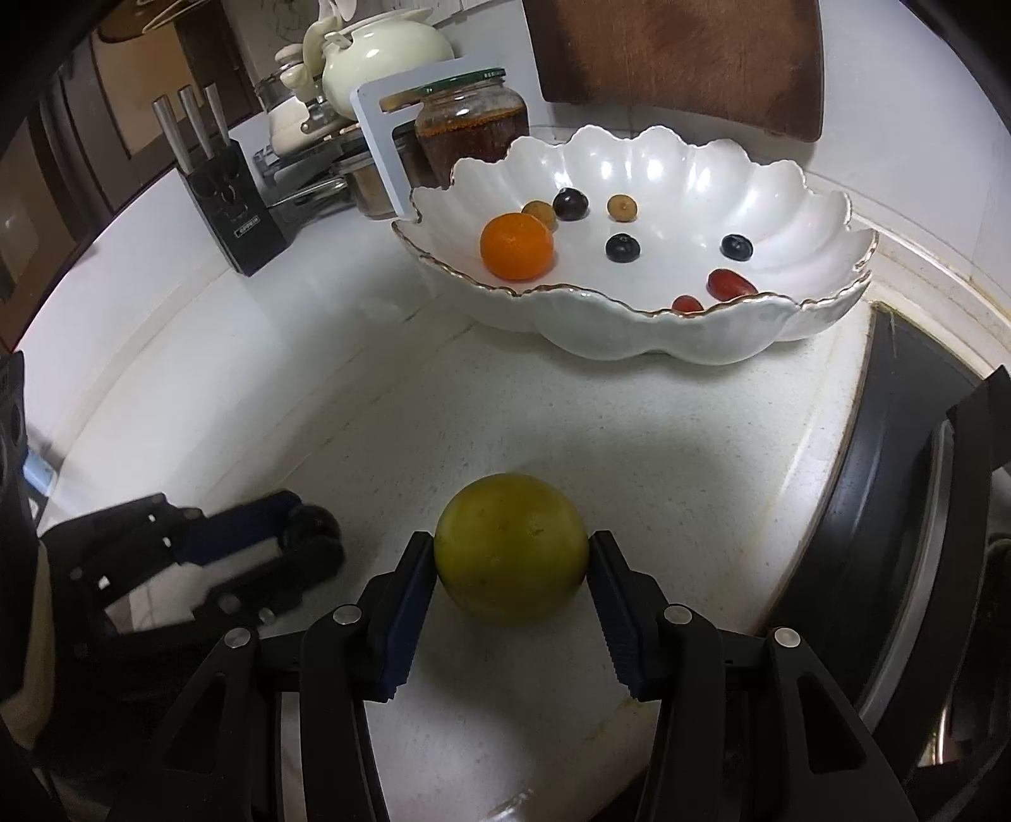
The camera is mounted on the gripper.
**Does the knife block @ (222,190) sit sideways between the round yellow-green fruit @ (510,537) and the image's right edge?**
no

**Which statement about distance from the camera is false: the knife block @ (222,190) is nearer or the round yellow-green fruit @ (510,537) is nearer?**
the knife block is nearer

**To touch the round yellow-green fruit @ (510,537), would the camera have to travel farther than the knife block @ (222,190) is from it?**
no

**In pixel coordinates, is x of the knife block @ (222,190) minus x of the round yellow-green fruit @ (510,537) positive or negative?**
negative

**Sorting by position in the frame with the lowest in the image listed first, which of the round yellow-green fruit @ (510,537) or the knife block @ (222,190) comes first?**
the round yellow-green fruit

